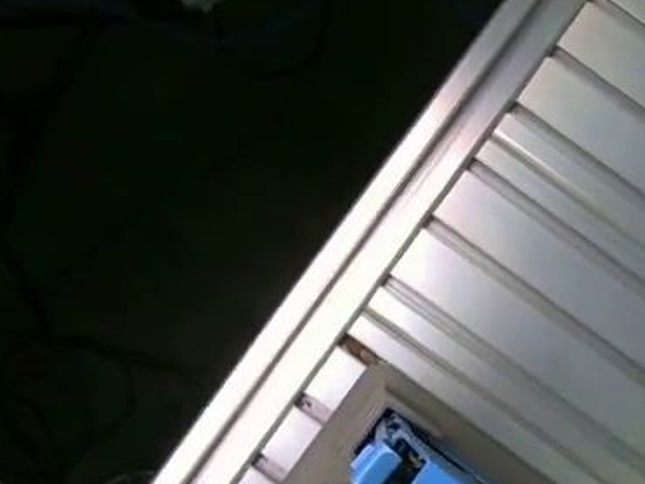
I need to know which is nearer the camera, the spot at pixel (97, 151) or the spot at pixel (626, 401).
The spot at pixel (626, 401).
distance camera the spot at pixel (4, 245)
126.4 centimetres.
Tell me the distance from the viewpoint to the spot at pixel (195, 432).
37.1 centimetres.
